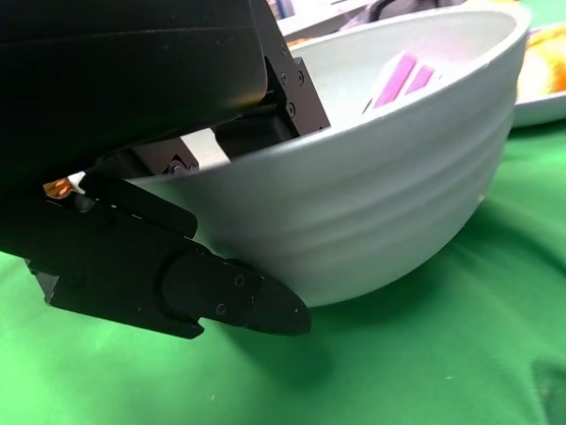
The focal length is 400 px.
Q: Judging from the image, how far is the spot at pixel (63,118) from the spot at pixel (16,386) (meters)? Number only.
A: 0.198
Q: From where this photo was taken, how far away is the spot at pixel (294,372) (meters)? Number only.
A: 0.160
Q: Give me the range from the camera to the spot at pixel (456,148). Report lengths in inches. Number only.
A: 4.7
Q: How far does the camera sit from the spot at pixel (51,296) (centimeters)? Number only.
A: 9.4
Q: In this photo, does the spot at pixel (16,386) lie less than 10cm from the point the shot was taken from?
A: No.
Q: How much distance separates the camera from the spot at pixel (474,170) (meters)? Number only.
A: 0.134
